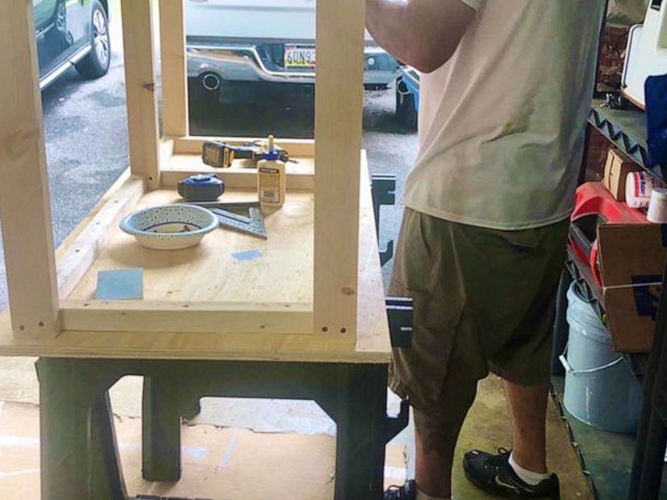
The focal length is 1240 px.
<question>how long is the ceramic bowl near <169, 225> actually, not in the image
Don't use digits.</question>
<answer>Twenty centimetres</answer>
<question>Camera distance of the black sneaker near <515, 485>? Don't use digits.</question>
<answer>Two hundred ninety-seven centimetres</answer>
